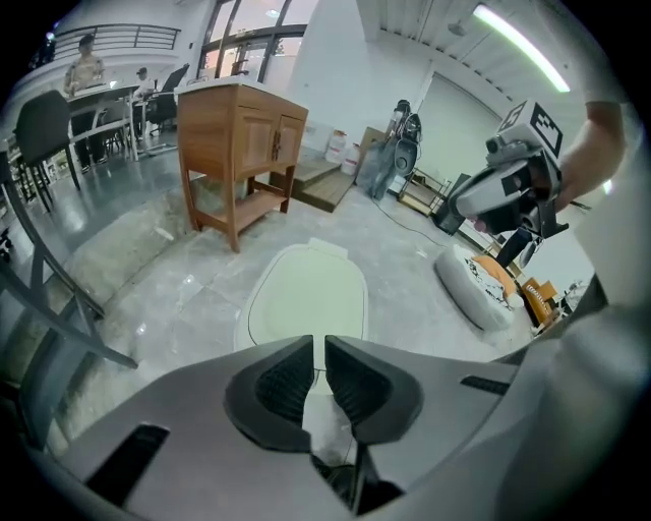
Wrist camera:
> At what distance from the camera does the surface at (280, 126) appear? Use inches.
22.2 inches
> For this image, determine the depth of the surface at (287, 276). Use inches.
11.2 inches
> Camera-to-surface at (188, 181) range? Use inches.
22.7 inches
